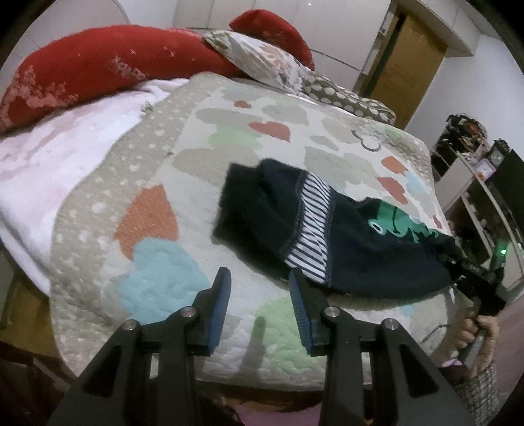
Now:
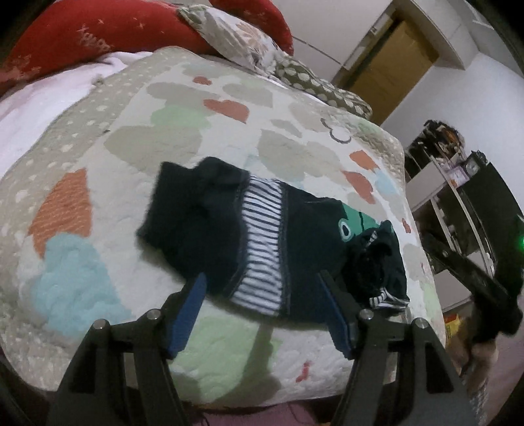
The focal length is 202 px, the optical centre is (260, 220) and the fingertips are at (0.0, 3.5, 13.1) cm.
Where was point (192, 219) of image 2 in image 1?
[261, 216]
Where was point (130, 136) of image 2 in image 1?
[195, 157]
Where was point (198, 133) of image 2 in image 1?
[254, 153]
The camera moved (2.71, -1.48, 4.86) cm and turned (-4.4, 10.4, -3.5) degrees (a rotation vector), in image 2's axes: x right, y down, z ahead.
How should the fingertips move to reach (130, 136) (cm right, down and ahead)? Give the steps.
Same point in image 1: (195, 157)
Lens distortion: too large to triangulate
Depth ≈ 20.2 cm
Right of the camera ≈ -16.5 cm
Down from the camera ≈ -10.6 cm
Offset = (right, down, depth) − fingertips = (-16.5, -10.6, 20.2) − (0.0, 3.5, 13.1) = (-16.5, -14.1, 7.1) cm
Would the fingertips close on that exact spot? no
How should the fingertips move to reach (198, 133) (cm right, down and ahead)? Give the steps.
Same point in image 1: (254, 153)
Lens distortion: too large to triangulate
Depth ≈ 25.6 cm
Right of the camera ≈ -8.7 cm
Down from the camera ≈ -12.2 cm
Offset = (right, down, depth) − fingertips = (-8.7, -12.2, 25.6) − (0.0, 3.5, 13.1) = (-8.7, -15.7, 12.5) cm
Would the fingertips close on that exact spot? no
